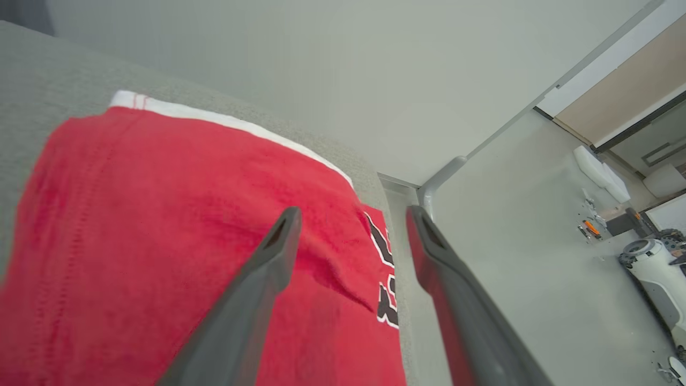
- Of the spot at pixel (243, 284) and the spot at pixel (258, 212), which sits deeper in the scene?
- the spot at pixel (258, 212)
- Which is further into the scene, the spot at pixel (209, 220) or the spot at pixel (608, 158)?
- the spot at pixel (608, 158)
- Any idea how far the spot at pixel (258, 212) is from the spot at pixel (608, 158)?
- 140.5 in
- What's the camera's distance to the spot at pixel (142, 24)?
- 17.7 in
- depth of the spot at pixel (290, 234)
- 3.7 in
